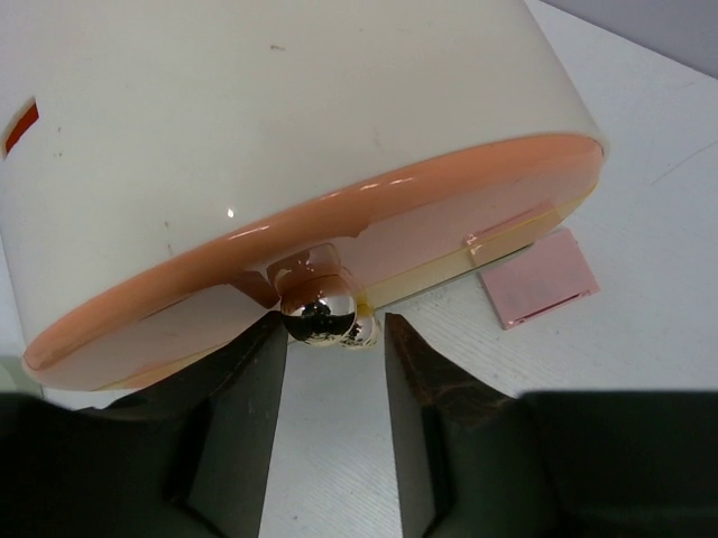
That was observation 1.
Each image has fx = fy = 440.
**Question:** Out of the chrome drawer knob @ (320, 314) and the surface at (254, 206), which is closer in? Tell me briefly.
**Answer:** The surface at (254, 206) is closest.

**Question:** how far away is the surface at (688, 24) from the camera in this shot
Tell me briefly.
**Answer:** Depth: 31.3 cm.

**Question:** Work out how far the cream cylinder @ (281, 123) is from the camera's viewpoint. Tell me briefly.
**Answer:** Roughly 10.0 cm.

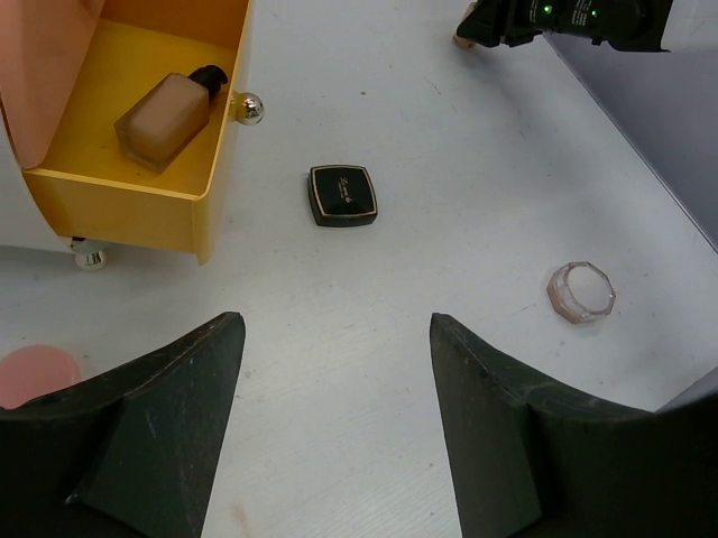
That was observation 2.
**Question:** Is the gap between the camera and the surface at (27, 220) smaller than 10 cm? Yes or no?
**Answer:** No

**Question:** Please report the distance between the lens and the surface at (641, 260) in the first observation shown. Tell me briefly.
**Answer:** Looks like 32.4 cm.

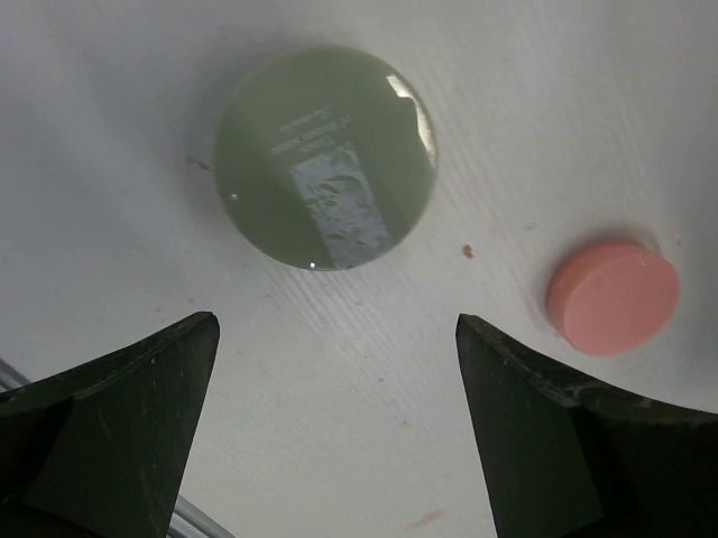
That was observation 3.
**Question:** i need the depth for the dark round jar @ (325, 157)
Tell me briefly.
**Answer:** Close to 14.4 cm.

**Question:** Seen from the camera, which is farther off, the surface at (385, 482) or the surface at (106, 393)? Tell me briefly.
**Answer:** I'd go with the surface at (385, 482).

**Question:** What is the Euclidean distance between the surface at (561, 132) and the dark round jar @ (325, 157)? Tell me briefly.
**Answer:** My estimate is 10.1 cm.

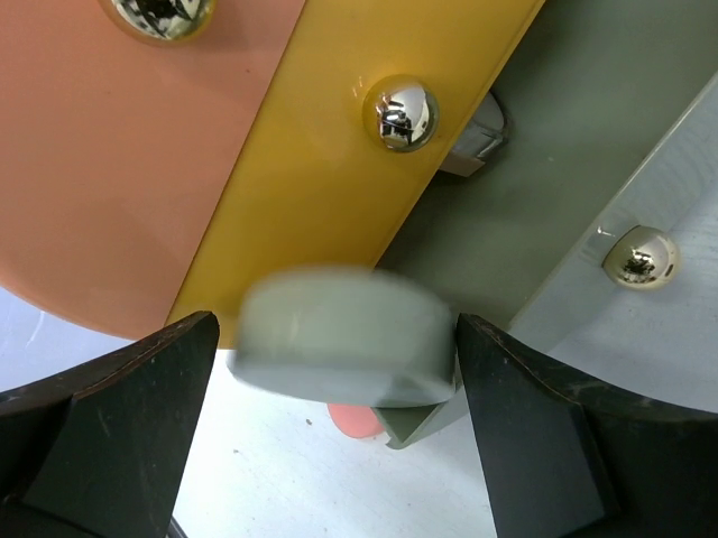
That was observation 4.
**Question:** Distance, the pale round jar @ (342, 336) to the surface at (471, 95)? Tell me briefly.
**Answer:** roughly 9.6 cm

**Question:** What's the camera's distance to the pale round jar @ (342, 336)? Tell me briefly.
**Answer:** 12.6 cm.

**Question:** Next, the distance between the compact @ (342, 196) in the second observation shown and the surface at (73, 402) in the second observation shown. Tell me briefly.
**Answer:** I get 39.5 cm.

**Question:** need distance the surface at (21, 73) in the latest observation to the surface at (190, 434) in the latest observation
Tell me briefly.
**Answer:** Somewhere around 9.9 cm.

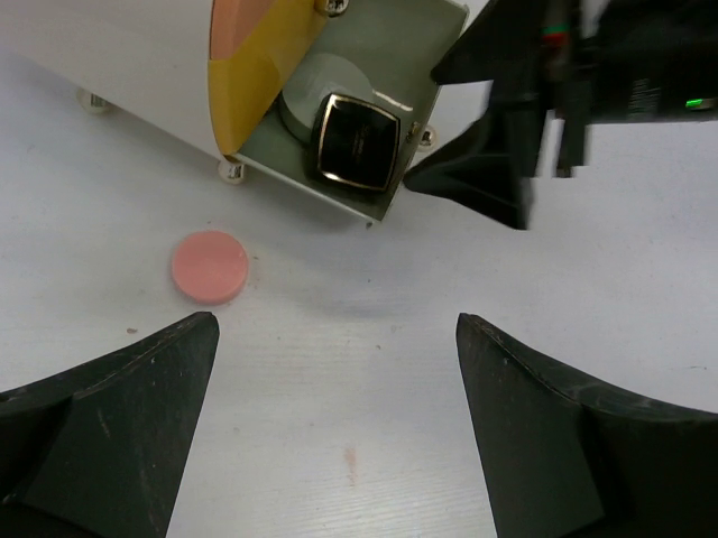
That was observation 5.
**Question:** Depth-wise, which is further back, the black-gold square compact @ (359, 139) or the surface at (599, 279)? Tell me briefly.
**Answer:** The surface at (599, 279), by depth.

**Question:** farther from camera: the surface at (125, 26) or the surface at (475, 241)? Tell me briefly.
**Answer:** Probably the surface at (475, 241).

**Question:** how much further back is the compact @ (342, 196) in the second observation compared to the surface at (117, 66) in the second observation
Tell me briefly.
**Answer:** Depth difference is 10.7 cm.

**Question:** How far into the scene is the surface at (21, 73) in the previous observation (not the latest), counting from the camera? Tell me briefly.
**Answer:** About 9.2 cm.

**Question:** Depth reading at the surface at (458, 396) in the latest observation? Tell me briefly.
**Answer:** 36.1 cm.

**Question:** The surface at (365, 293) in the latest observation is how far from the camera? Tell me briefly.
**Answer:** Roughly 36.9 cm from the viewpoint.

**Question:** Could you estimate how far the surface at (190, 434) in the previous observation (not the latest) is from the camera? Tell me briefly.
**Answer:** Approximately 12.8 cm.

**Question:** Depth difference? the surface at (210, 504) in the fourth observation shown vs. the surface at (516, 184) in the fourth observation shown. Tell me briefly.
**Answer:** The gap is 24.1 cm.

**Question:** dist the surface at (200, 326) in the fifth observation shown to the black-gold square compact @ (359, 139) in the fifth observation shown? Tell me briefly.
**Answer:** About 23.5 cm apart.

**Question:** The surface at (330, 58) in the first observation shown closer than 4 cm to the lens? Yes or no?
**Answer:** No

